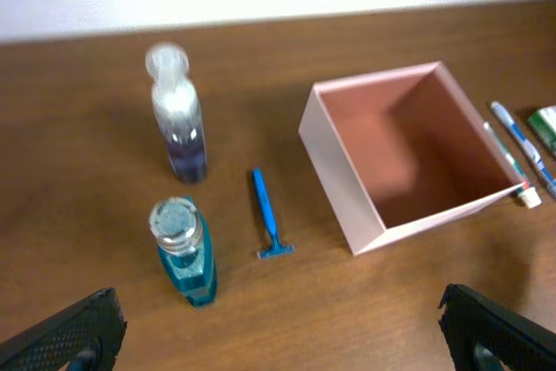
### how far left right up down to get on the bottle located at [176, 106]
Left: 10.2 cm and up: 0.2 cm.

### am i left of the blue handle located at [261, 190]
No.

### lateral delta fingertips to the blue razor located at [279, 248]
Left: 0.8 cm.

### How far forward of the tool tip is the bottle located at [176, 106], along the tool axis?
24.0 cm.

### How far away along the pointing direction is the blue razor located at [279, 248] from the gripper fingertips?
24.8 cm.

